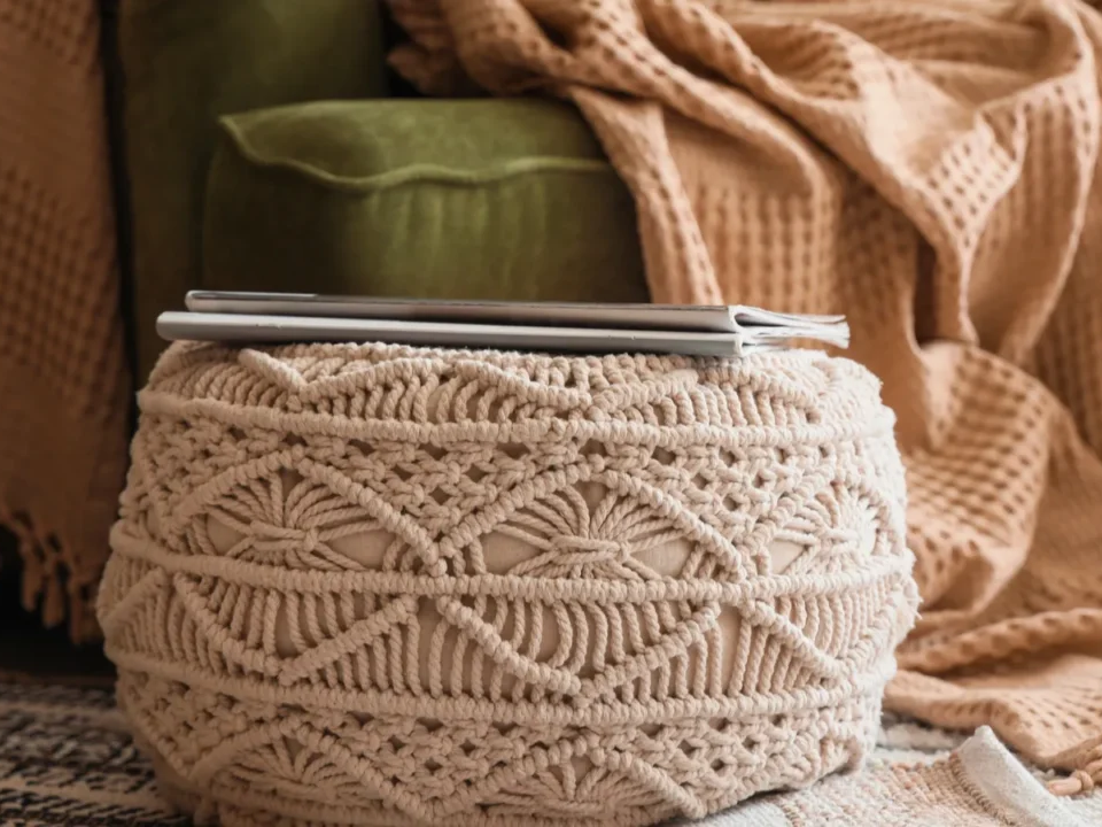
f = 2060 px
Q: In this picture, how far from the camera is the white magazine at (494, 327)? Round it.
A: Approx. 97 cm.
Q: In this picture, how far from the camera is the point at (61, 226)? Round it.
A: Approx. 133 cm.
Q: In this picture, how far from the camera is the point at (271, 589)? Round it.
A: Approx. 95 cm.
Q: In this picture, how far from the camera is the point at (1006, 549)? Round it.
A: Approx. 132 cm.
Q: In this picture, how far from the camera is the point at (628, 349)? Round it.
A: Approx. 98 cm.
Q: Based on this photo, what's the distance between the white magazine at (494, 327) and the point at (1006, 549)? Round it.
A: Approx. 47 cm.
